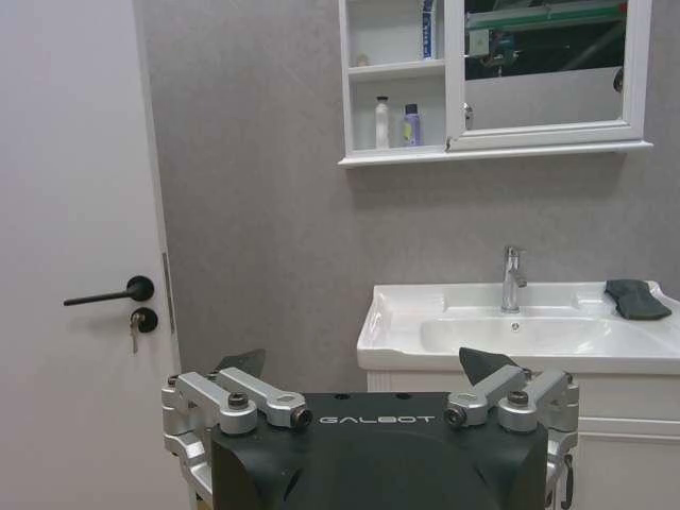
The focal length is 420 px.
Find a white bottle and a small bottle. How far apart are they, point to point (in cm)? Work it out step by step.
White bottle: at (380, 111), depth ≈ 114.1 cm
Small bottle: at (411, 119), depth ≈ 113.7 cm
Offset in the image plane ≈ 8.8 cm
Depth offset = 114.1 − 113.7 = 0.4 cm
Distance = √(offset in the image plane² + depth offset²) = √(8.8² + 0.4²) = 8.8 cm
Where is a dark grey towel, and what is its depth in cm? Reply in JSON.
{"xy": [635, 303], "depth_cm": 105.5}
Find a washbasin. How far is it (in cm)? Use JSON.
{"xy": [567, 326], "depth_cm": 109.8}
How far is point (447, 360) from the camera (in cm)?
83.7
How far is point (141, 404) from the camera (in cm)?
80.4
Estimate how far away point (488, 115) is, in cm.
109.1
